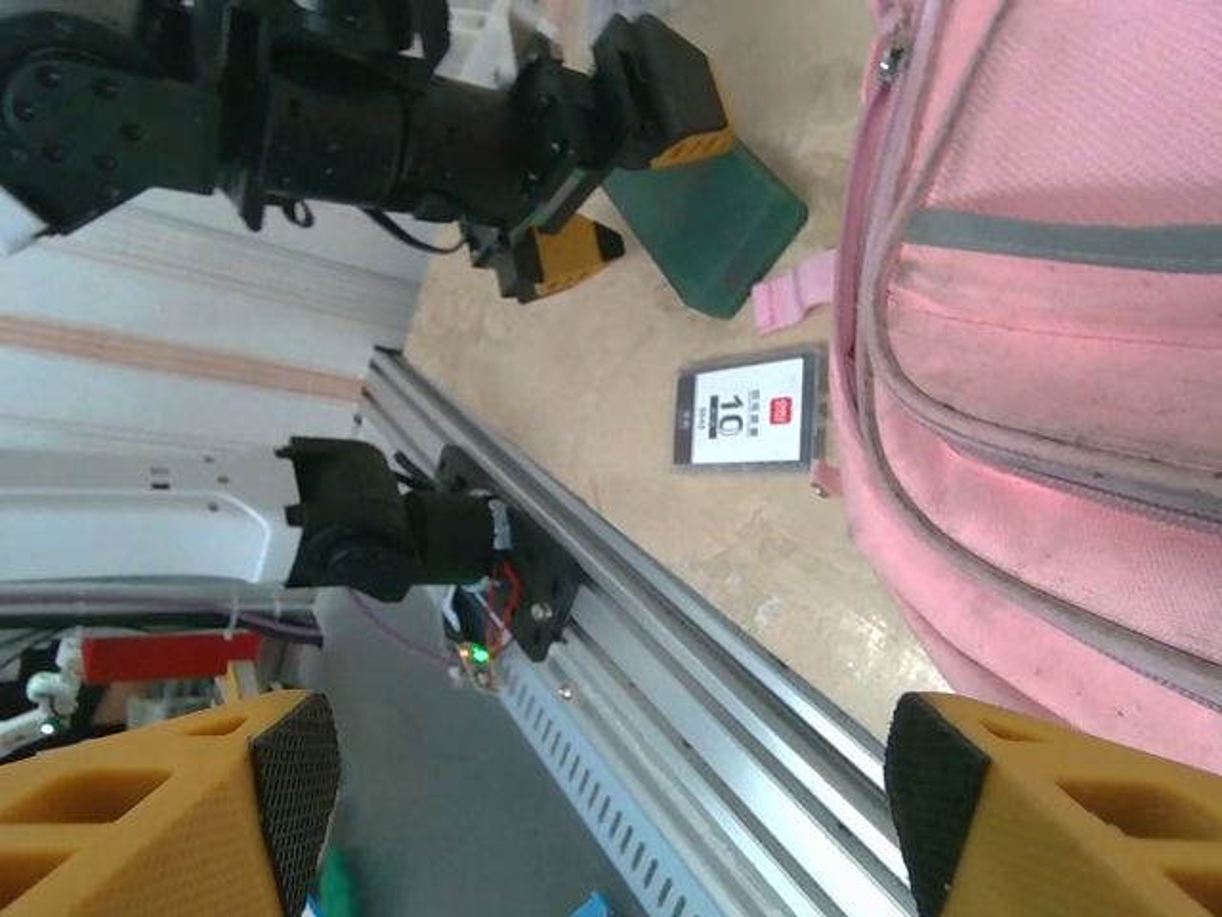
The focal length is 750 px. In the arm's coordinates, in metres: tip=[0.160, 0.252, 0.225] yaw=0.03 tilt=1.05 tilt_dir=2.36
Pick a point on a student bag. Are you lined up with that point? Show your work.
Student bag: at (1070, 287)
Spot straight below the gripper: (1152, 661)
Offset right in the picture ≈ 0.020 m (measured parallel to the ground, though from here the point appears left of the landing spot)
Offset up in the picture ≈ 0.087 m
Picture right, in the arm's axes = (cos(yaw), sin(yaw)) = (cos(0.03), sin(0.03)) = (1.000, 0.030)
Picture up, in the arm's axes = (-sin(yaw), cos(yaw)) = (-0.030, 1.000)
Move = offset right × picture right + offset up × picture up = 0.020 × (1.000, 0.030) + 0.087 × (-0.030, 1.000) = (0.017, 0.088) m
Target = tip + move = (0.160, 0.252) + (0.017, 0.088) = (0.177, 0.340) m
Length of the move = √(0.017² + 0.088²) = 0.090 m
Lined up (within 0.02 m)? 0.090 ≥ 0.02, so no
